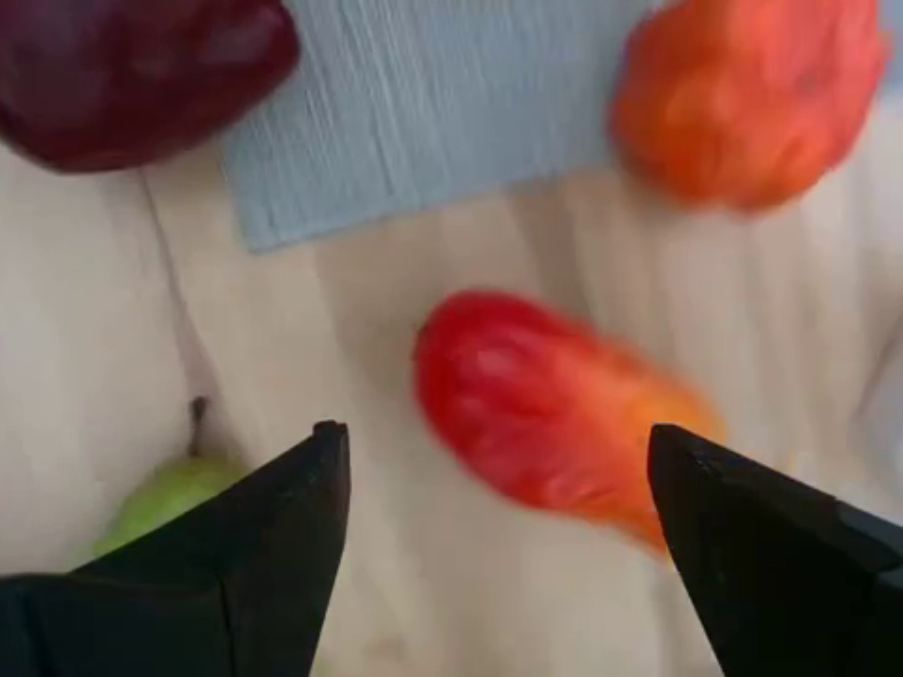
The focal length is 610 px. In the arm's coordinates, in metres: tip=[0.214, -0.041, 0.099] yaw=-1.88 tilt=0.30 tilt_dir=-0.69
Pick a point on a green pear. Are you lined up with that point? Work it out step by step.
Green pear: pixel (198, 476)
Spot straight below the gripper: (458, 388)
Error right in the image ≈ -0.083 m
Error up in the image ≈ -0.033 m
Image right, in the arm's axes = (cos(yaw), sin(yaw)) = (cos(-1.88), sin(-1.88)) = (-0.304, -0.953)
Image up, in the arm's axes = (-sin(yaw), cos(yaw)) = (0.953, -0.304)
Move = error right · image right + error up · image up = -0.083 · (-0.304, -0.953) + (-0.033) · (0.953, -0.304) = (-0.006, 0.089) m
Goal = tip + move = (0.214, -0.041) + (-0.006, 0.089) = (0.208, 0.048) m
Distance to move = √((-0.006)² + 0.089²) = 0.089 m
Lined up (within 0.02 m)? 0.089 ≥ 0.02, so no
